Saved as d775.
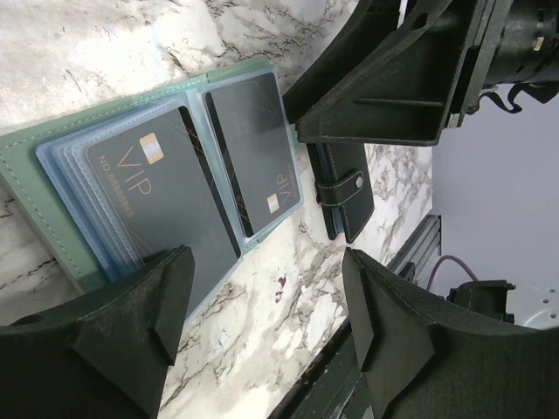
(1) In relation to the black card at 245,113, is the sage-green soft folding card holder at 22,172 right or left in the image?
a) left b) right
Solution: a)
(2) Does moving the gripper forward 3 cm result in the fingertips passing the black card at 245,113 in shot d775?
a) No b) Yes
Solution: a)
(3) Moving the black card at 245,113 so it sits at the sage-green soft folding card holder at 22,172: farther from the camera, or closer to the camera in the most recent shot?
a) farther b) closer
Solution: b)
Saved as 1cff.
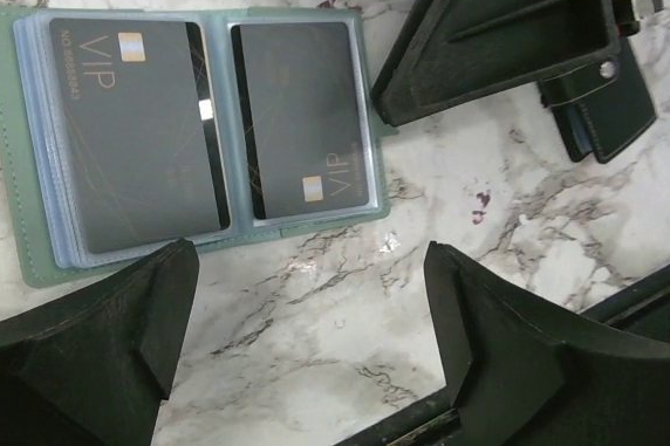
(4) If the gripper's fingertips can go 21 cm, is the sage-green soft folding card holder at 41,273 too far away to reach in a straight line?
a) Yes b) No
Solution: b)
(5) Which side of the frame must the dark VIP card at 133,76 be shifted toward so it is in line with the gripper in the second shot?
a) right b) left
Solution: a)
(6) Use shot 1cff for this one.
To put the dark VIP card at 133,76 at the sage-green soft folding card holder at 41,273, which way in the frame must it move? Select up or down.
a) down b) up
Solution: a)
